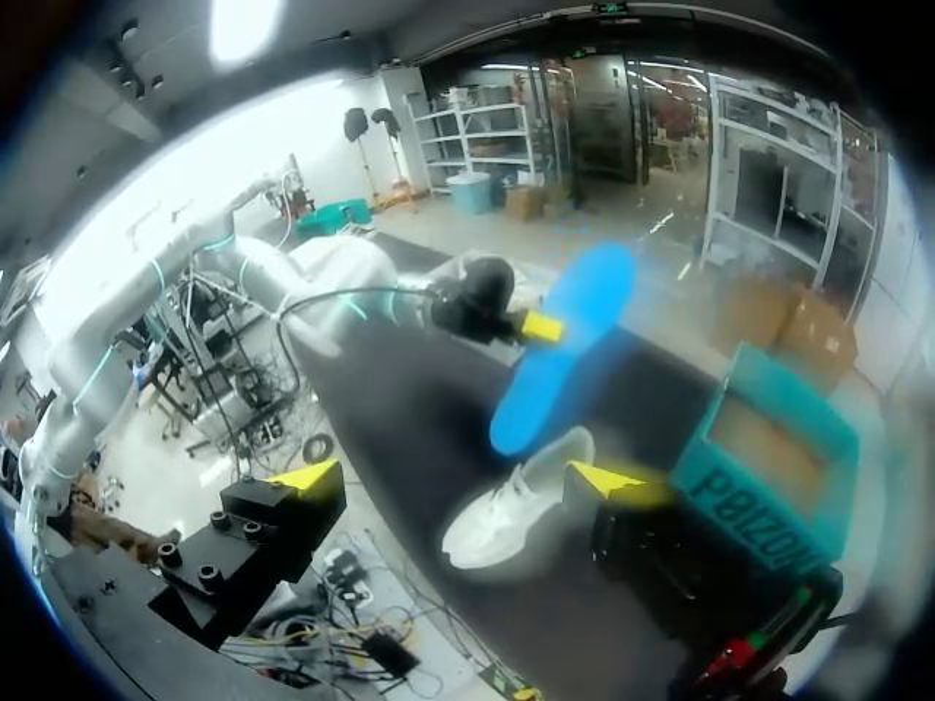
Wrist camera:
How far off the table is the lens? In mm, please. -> about 523 mm
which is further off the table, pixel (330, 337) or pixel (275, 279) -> pixel (275, 279)
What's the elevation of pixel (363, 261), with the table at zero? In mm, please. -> about 361 mm
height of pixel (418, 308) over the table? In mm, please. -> about 283 mm
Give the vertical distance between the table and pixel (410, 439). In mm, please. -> about 0 mm
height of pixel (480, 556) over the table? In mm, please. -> about 50 mm
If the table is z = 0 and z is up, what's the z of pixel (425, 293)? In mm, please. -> about 301 mm
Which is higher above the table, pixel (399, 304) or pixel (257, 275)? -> pixel (257, 275)
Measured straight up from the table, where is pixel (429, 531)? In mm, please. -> about 0 mm
